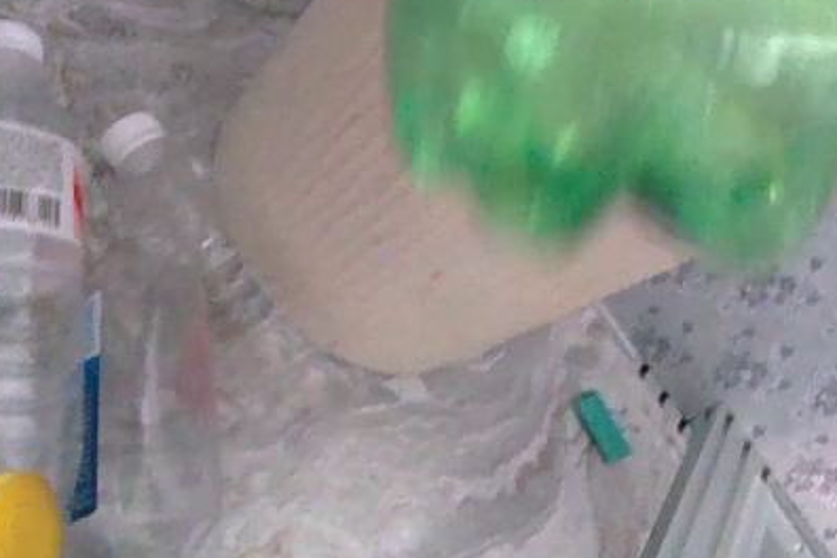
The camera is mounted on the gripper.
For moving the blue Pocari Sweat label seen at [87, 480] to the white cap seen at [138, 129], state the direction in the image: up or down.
up
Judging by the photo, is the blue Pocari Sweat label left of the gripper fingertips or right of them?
left
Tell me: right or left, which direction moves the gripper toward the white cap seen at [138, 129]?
left
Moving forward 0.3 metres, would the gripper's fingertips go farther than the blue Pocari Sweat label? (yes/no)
yes
